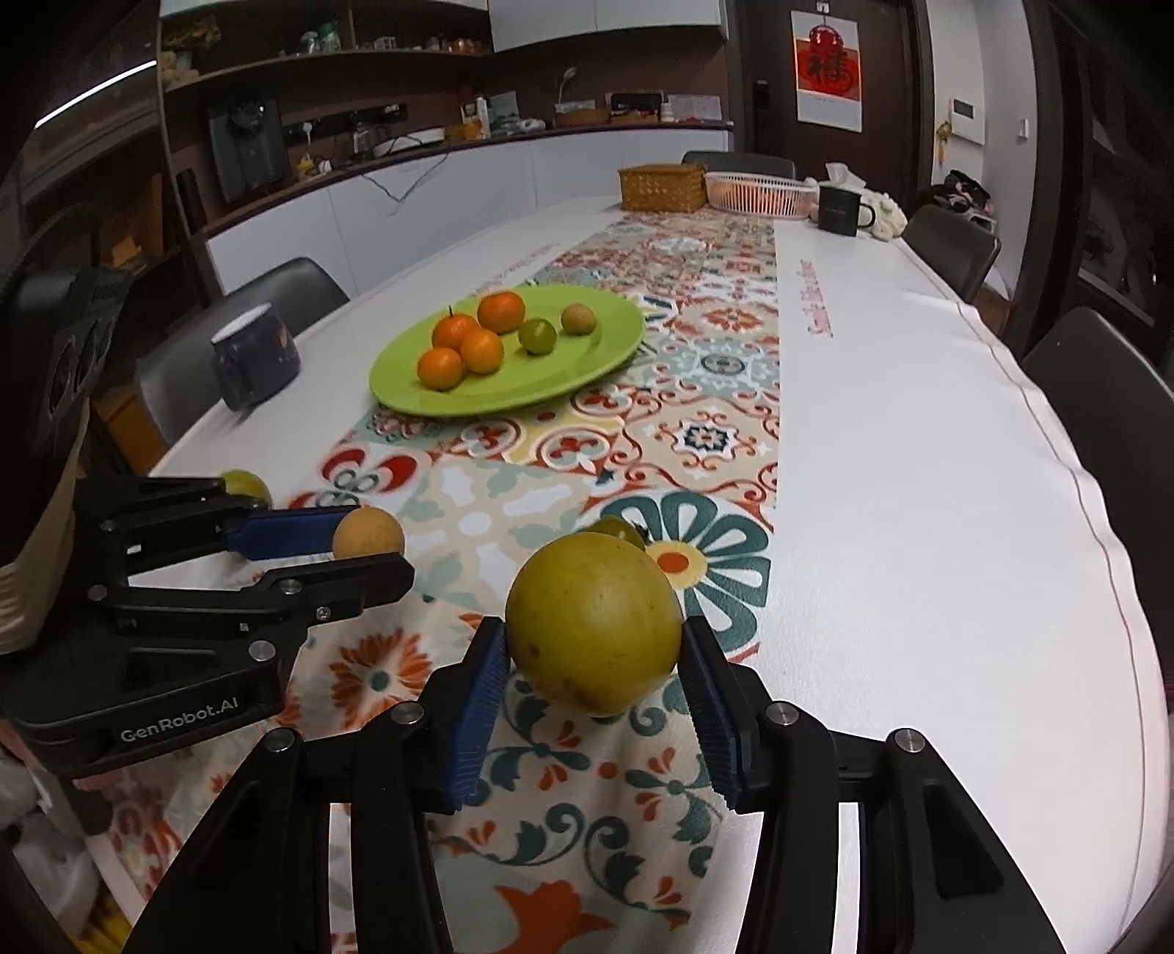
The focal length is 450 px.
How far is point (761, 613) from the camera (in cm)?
17.3
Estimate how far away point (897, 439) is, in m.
0.241
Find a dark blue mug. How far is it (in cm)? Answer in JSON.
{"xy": [254, 364], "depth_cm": 34.0}
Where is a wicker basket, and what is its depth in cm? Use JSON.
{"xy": [660, 187], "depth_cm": 75.2}
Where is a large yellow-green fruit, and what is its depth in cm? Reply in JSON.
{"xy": [593, 632], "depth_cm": 9.9}
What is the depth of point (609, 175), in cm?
161.8
